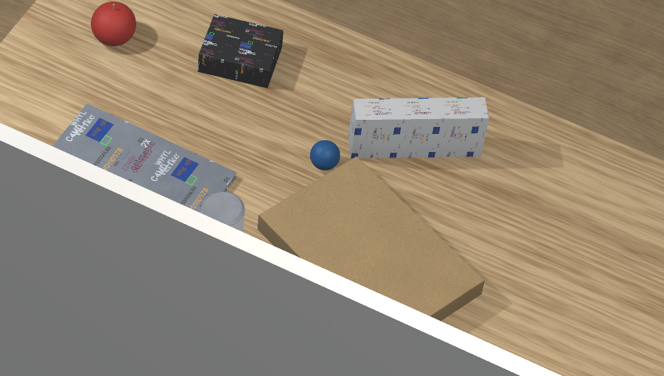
Estimate how far from the lens the point at (424,300) is. Round it. Write numbers in words.
Nine feet
What is the distance between the camera and the point at (142,112)? Round it. Write numbers in words.
Nine feet
what is distance of the ball seen at (325,155) to the camera
Round it. Write numbers in words.
Nine feet
How far away from the viewer does the point at (303,235) sit? Round it. Write numbers in words.
Nine feet
Please estimate how far the point at (142,112) lies from the point at (323,251). Round it. Write numbers in words.
One foot
the depth at the box seen at (417,127)? Round it. Write numbers in words.
Nine feet
